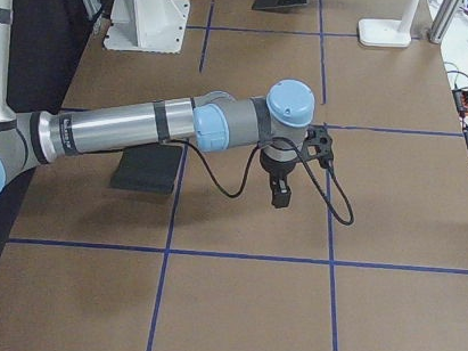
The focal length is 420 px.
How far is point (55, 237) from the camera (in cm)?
104.1
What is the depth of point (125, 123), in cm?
74.7
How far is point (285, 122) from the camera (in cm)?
65.9
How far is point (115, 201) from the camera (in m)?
1.10
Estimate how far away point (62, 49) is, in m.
1.47
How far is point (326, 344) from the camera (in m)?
0.91
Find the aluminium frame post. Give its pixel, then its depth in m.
(451, 6), 1.317 m
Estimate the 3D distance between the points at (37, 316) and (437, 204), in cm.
100.3
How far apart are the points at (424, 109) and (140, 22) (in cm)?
94.3
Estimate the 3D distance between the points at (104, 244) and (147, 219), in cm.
11.7
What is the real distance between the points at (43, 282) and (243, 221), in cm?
48.8
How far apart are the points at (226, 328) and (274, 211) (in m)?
0.30
